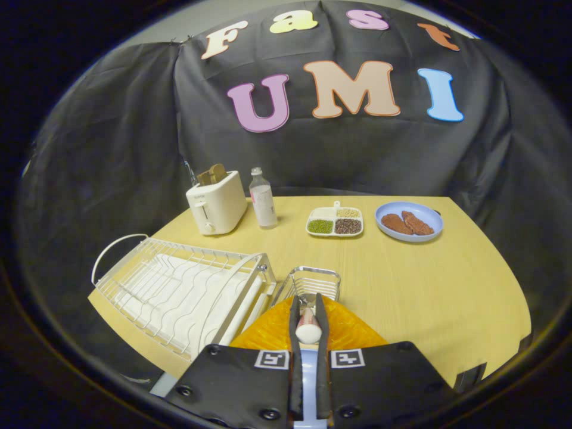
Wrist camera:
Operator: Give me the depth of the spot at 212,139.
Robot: The camera is 87.8 centimetres from the spot at 212,139.
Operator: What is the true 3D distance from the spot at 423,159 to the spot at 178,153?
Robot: Just about 117.7 centimetres.
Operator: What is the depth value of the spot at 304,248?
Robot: Looks like 46.5 centimetres.
